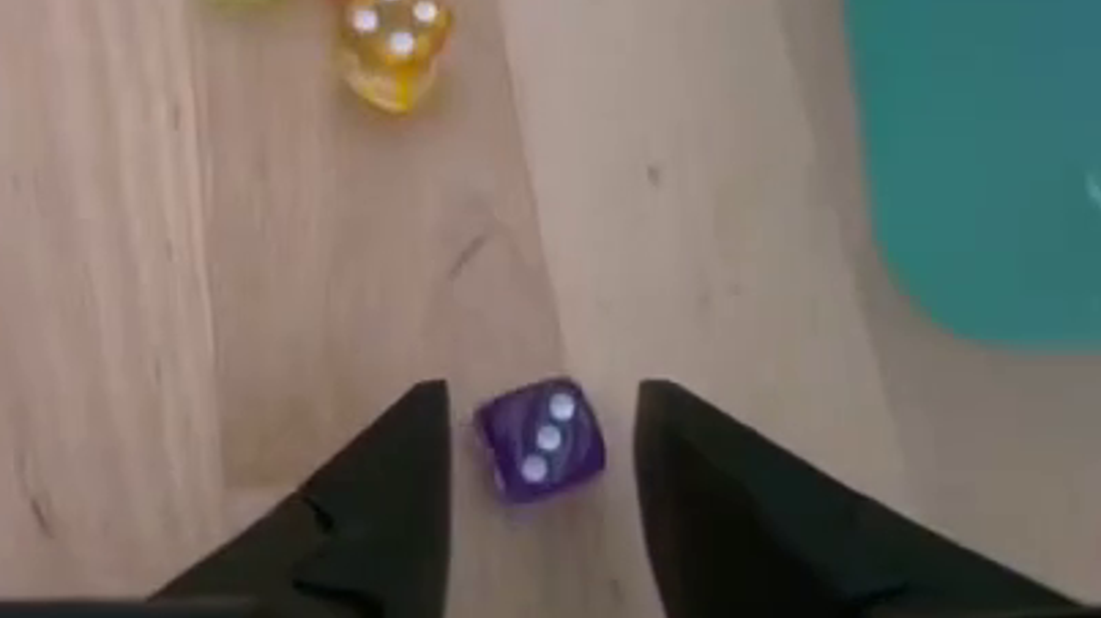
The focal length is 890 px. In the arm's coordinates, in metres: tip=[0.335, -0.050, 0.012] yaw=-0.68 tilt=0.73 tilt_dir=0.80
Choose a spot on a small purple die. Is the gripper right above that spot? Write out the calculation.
Small purple die: pixel (539, 444)
Spot straight below the gripper: (534, 430)
Offset right in the picture: about 0.000 m
Offset up in the picture: about -0.002 m
Picture right, in the arm's axes = (cos(yaw), sin(yaw)) = (cos(-0.68), sin(-0.68)) = (0.778, -0.629)
Picture up, in the arm's axes = (-sin(yaw), cos(yaw)) = (0.629, 0.778)
Move = offset right * picture right + offset up * picture up = 0.000 * (0.778, -0.629) + (-0.002) * (0.629, 0.778) = (-0.001, -0.002) m
Goal = tip + move = (0.335, -0.050) + (-0.001, -0.002) = (0.334, -0.052) m
Length of the move = sqrt((-0.001)^2 + (-0.002)^2) = 0.002 m
Lined up (within 0.02 m)? 0.002 < 0.02, so yes
